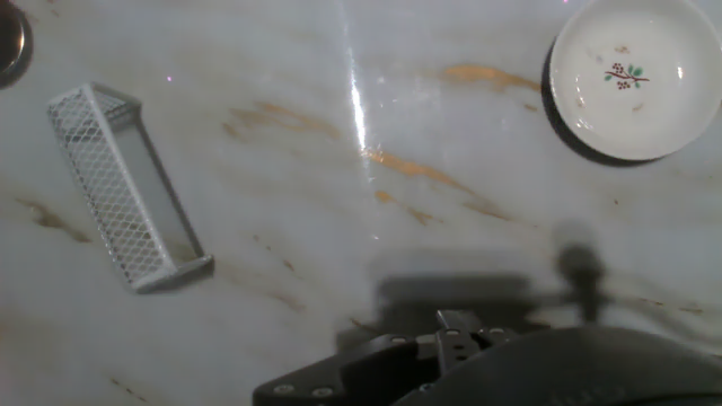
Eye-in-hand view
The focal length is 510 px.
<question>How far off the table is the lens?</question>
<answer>0.327 meters.</answer>
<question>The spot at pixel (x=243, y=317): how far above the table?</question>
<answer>0.000 meters.</answer>
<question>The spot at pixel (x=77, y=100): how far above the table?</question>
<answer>0.060 meters.</answer>
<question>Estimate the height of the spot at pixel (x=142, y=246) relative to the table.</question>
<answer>0.055 meters.</answer>
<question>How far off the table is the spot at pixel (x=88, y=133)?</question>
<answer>0.053 meters.</answer>
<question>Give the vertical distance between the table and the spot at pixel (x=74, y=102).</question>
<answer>0.058 meters.</answer>
